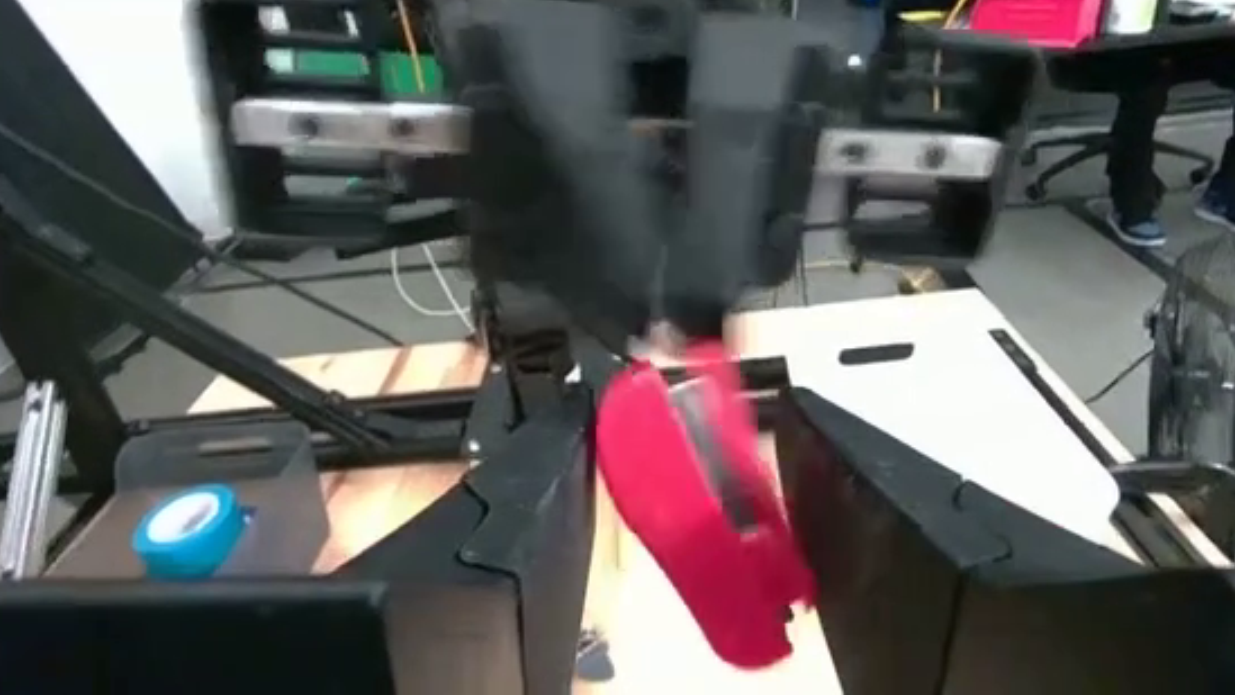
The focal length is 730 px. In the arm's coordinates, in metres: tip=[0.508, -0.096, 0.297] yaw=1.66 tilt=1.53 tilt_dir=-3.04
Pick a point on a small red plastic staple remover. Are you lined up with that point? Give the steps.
Small red plastic staple remover: pixel (675, 435)
Spot straight below the gripper: (698, 412)
Error right in the picture ≈ -0.003 m
Error up in the picture ≈ -0.015 m
Picture right, in the arm's axes = (cos(yaw), sin(yaw)) = (cos(1.66), sin(1.66)) = (-0.089, 0.996)
Picture up, in the arm's axes = (-sin(yaw), cos(yaw)) = (-0.996, -0.089)
Move = error right × picture right + error up × picture up = -0.003 × (-0.089, 0.996) + (-0.015) × (-0.996, -0.089) = (0.015, -0.002) m
Target = tip + move = (0.508, -0.096) + (0.015, -0.002) = (0.523, -0.098) m
Length of the move = √(0.015² + (-0.002)²) = 0.015 m
Lined up (within 0.02 m)? 0.015 < 0.02, so yes
